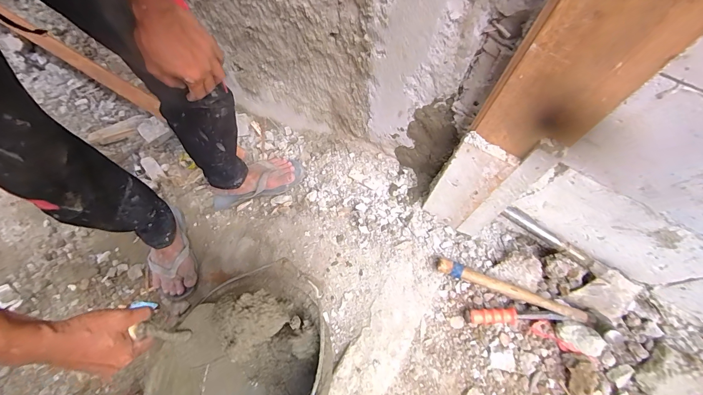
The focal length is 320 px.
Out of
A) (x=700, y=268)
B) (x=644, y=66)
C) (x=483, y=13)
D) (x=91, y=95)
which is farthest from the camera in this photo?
(x=91, y=95)

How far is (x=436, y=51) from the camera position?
20.44 inches

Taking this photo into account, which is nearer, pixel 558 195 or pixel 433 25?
pixel 433 25

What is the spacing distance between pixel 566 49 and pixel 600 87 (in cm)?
6.2

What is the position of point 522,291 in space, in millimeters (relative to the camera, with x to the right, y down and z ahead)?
(346, 190, 643)

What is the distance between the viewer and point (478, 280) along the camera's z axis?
0.663 metres

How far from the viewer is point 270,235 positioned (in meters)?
0.784

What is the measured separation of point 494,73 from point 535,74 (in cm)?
11.5

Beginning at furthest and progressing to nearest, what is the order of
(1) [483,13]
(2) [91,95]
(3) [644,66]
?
(2) [91,95], (1) [483,13], (3) [644,66]

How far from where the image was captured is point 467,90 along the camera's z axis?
560 mm

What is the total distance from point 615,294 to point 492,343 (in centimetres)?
25.8

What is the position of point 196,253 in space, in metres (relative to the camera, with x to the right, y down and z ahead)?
(-0.409, 0.149, 0.836)

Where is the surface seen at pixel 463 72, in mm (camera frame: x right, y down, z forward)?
(191, -213, 541)

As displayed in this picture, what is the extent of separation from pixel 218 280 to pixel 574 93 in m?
0.777

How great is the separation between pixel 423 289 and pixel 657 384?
1.475 feet

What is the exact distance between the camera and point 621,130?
1.507ft

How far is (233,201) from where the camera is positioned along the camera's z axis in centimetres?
85.4

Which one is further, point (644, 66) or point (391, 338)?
point (391, 338)

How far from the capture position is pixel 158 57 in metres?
0.439

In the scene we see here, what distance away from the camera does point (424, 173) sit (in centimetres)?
77.9

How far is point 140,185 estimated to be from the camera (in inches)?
25.86

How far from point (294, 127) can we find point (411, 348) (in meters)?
0.663

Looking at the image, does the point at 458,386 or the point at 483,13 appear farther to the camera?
the point at 458,386
